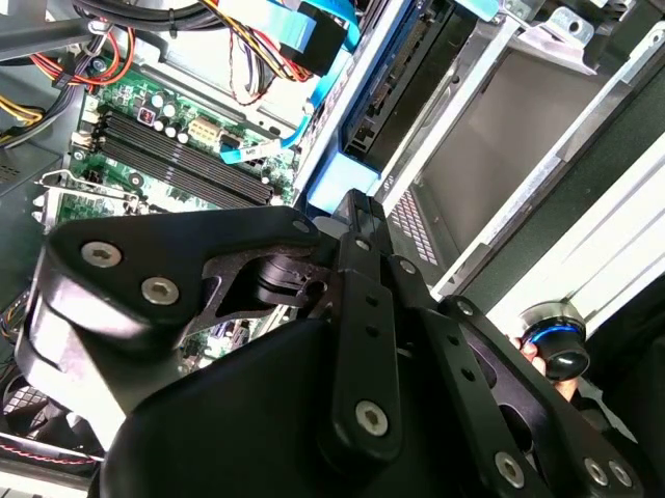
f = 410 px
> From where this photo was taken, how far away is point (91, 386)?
0.067 meters
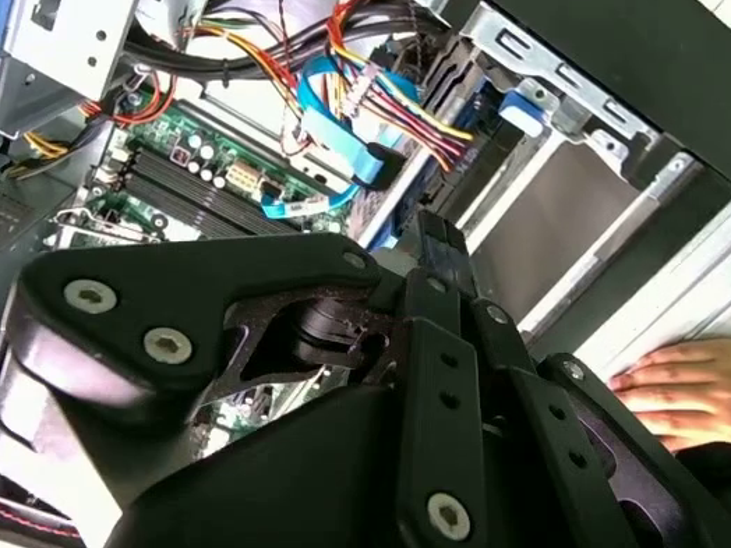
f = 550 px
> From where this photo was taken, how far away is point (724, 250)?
0.407 meters
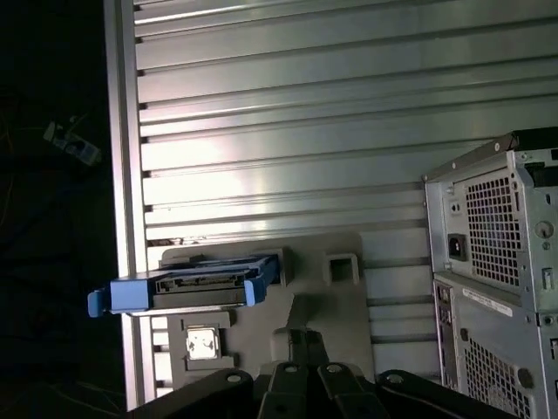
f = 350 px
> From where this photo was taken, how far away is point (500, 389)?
0.233 meters
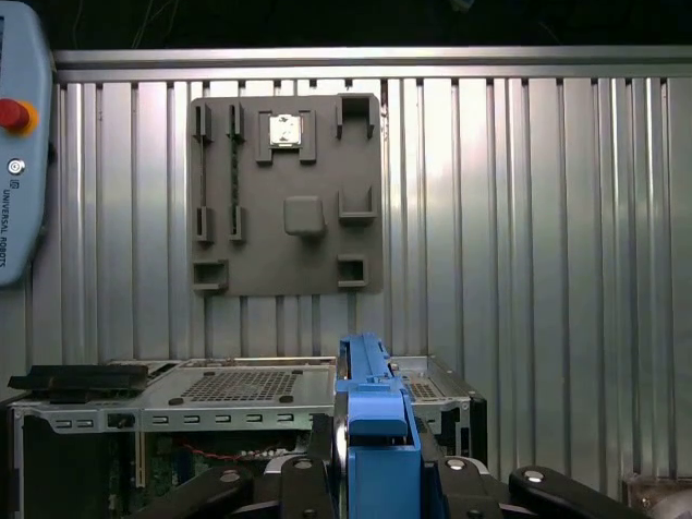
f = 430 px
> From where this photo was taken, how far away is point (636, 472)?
0.471 meters
